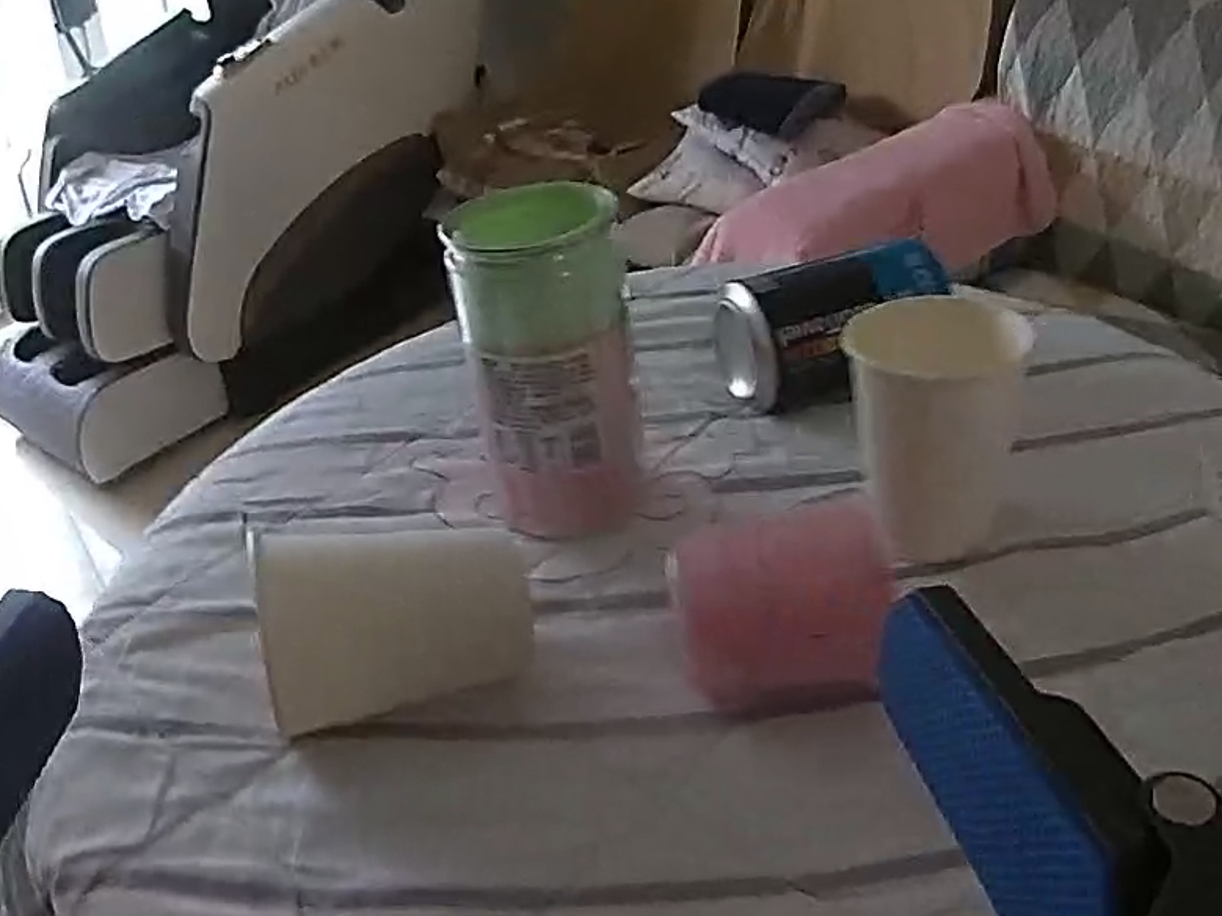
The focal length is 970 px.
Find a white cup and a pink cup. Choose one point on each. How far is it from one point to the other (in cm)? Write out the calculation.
White cup: pixel (392, 628), depth ~ 29.6 cm
Pink cup: pixel (786, 610), depth ~ 27.6 cm
Offset in the image plane ~ 12.2 cm
Depth offset = 29.6 - 27.6 = 2.0 cm
Total distance = sqrt(offset in the image plane**2 + depth offset**2) = sqrt(12.2**2 + 2.0**2) = 12.4 cm
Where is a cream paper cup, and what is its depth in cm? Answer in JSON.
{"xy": [935, 419], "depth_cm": 31.2}
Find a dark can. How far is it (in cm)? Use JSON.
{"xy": [816, 325], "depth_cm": 43.3}
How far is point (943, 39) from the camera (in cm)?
145.4
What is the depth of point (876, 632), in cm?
27.0
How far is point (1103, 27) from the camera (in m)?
1.153
